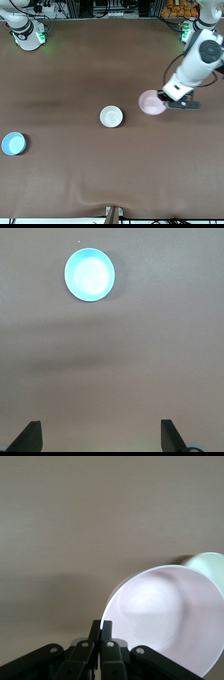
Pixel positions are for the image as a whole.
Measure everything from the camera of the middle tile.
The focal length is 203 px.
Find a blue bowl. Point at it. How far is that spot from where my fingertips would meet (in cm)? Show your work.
Where the fingertips would meet: pixel (101, 423), depth ≈ 16.4 cm
Blue bowl: pixel (90, 275), depth ≈ 51.7 cm
Ahead = object depth - fingertip depth = 51.7 - 16.4 = 35.3 cm
Right of the fingertips ≈ -5.2 cm
Down from the fingertips ≈ -25.1 cm
Straight-line distance = sqrt(ahead^2 + right^2 + down^2) = sqrt(35.3^2 + (-5.2)^2 + (-25.1)^2) = 43.6 cm
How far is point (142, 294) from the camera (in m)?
0.529
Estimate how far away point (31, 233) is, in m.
0.496
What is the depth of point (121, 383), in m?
0.591
